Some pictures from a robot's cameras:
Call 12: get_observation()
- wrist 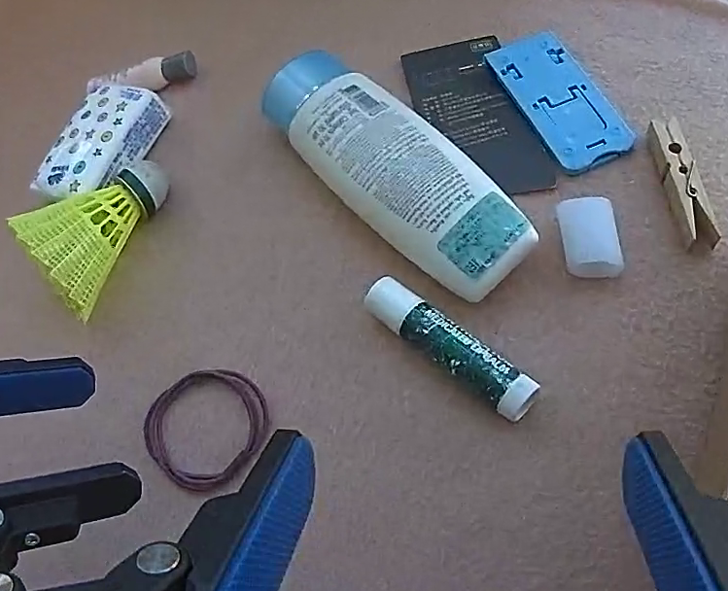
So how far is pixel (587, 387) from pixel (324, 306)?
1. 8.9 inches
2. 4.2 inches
2. 4.2 inches
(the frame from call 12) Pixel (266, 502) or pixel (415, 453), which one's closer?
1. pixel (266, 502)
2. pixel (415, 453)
1. pixel (266, 502)
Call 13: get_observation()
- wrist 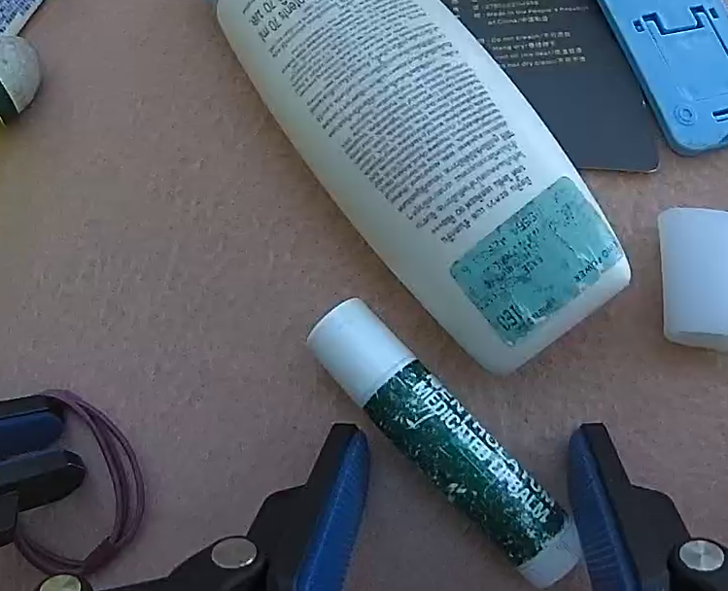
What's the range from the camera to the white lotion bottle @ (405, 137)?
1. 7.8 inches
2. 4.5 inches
2. 4.5 inches
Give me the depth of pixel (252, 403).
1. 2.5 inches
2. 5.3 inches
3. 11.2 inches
2. 5.3 inches
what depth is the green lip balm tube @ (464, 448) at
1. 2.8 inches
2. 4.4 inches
2. 4.4 inches
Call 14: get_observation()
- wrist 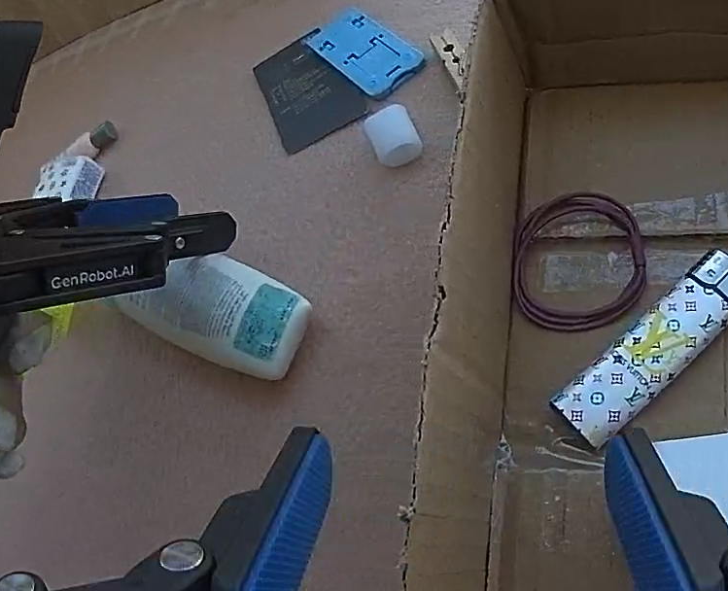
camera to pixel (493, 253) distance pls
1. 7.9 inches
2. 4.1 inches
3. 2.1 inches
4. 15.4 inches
1. 7.9 inches
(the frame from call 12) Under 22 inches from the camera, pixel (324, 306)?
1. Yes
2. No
1. Yes
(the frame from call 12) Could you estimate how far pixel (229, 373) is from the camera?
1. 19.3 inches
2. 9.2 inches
2. 9.2 inches
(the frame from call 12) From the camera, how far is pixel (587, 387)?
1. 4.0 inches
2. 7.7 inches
2. 7.7 inches
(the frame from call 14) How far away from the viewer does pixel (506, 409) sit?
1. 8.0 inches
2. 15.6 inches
1. 8.0 inches
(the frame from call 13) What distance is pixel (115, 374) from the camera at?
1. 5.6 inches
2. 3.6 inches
1. 5.6 inches
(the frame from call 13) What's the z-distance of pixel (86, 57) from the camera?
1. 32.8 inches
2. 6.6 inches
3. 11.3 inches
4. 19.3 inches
2. 6.6 inches
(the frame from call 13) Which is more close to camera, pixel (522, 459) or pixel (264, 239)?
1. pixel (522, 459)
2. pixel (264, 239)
1. pixel (522, 459)
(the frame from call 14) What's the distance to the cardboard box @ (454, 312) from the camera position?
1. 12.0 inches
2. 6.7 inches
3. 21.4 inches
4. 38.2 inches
2. 6.7 inches
